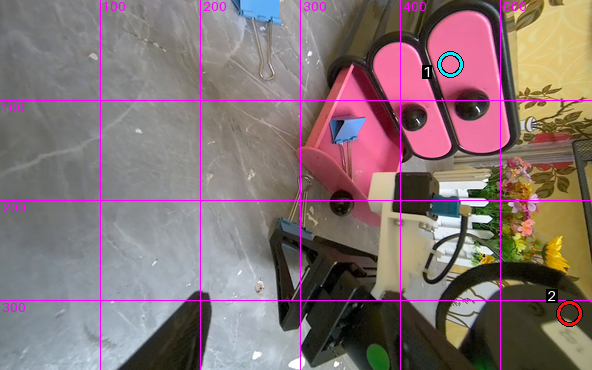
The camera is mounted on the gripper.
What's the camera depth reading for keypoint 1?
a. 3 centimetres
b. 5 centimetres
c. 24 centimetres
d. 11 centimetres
c
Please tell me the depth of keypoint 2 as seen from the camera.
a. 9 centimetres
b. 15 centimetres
a
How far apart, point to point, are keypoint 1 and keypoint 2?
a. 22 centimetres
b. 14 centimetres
a
